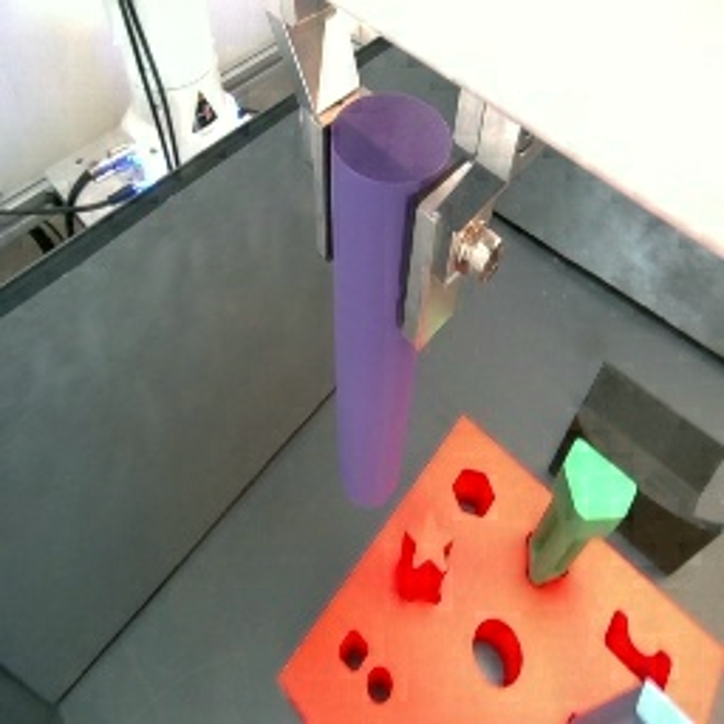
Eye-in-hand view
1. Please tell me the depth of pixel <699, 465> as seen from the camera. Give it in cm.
41.9 cm
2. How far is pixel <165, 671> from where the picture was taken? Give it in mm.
361 mm
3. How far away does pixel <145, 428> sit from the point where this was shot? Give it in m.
0.381 m
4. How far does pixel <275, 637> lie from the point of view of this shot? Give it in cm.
37.2 cm
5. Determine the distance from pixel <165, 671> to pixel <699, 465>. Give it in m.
0.503 m
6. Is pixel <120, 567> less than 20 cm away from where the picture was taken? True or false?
false
